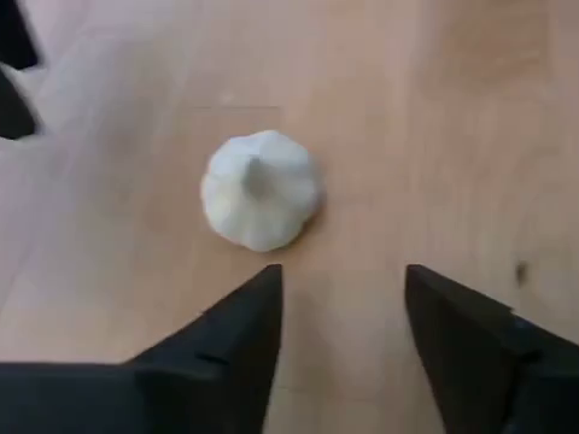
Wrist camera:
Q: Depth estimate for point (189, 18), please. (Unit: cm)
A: 17.3 cm
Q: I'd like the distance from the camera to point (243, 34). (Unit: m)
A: 0.161 m
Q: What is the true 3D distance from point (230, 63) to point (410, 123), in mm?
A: 76 mm
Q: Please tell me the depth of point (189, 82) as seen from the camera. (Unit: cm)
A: 15.9 cm
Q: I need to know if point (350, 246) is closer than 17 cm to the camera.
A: yes
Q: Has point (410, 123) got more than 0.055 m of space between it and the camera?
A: yes
